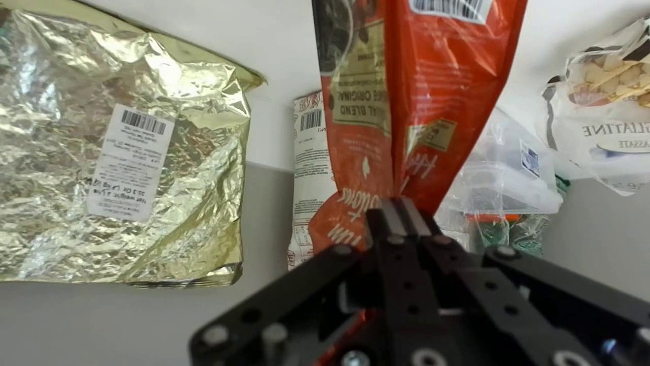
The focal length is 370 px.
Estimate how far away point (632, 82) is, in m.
0.347
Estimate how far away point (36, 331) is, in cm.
34.9
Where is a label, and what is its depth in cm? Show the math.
Position in the image: (123, 188)
Opposite edges: (115, 217), (143, 113)
Size in the image = √((143 − 115)² + (217 − 113)²) = 108 px
True size ≈ 10.7 cm
Distance from the camera = focal length × true size ÷ size in the image = 370 × 10.7 ÷ 108 = 36.7 cm
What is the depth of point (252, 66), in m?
0.434
